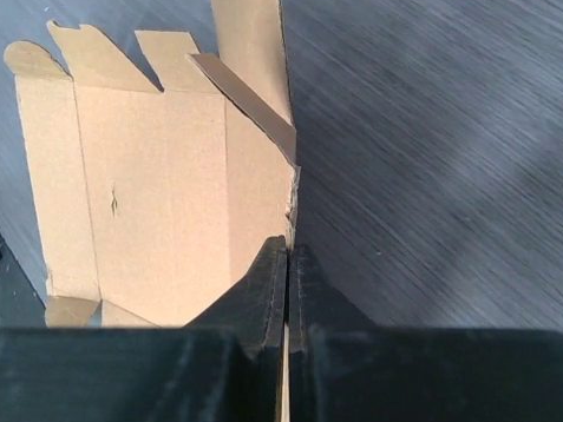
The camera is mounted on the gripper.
Question: I'd like the distance from the camera to pixel (67, 163). No need to be exact.
Answer: 337 mm

Question: Work out how far pixel (56, 134) is from the camera's viewpoint. No need to be exact.
Answer: 333 mm

Question: Guess how far pixel (452, 134) is from the lens. No need to be exact.
Answer: 214 mm

Question: How far is pixel (158, 38) from where the picture was taken? No need to be exact.
Answer: 257 mm

